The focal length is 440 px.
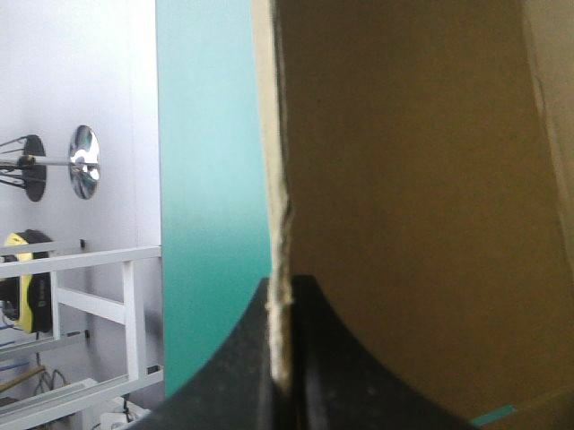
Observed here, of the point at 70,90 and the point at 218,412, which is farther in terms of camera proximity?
the point at 70,90

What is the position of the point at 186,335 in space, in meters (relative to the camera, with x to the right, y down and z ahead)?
(-0.118, 0.175, 0.545)

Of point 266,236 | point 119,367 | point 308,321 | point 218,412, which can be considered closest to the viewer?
point 218,412

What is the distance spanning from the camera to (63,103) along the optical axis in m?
3.180

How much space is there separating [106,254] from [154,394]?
847 mm

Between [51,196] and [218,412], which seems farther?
[51,196]

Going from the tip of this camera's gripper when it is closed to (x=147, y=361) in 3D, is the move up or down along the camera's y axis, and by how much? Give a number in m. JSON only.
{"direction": "down", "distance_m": 0.907}

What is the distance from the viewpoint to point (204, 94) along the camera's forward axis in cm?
50.4

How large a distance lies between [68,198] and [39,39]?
1.314 m

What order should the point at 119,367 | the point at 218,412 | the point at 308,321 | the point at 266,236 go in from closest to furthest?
the point at 218,412 < the point at 308,321 < the point at 266,236 < the point at 119,367

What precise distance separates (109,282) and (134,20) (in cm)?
154.0

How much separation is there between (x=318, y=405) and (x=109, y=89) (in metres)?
2.919

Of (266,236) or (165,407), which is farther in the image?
(266,236)

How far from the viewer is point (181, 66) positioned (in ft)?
1.767

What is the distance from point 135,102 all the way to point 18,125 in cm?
199.1

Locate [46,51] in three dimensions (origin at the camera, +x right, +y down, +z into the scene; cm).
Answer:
(-179.2, -107.2, 338.6)

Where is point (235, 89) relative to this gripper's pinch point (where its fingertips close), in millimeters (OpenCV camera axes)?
(-52, -140, 343)

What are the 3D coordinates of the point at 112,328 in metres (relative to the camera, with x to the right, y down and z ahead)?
(-1.075, 0.854, 2.814)

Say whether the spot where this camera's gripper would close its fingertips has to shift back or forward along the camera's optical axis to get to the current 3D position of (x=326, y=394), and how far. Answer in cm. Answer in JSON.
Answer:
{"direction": "back", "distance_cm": 5.3}

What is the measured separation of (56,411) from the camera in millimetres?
2022

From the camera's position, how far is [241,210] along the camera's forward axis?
0.457 metres

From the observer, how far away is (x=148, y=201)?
242.2 cm

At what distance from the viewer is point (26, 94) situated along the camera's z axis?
3.711 meters

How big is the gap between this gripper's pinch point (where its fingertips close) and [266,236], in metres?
0.310

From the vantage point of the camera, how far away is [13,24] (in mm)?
3885

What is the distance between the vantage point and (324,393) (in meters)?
0.067

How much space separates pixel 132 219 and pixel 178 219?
6.991 ft
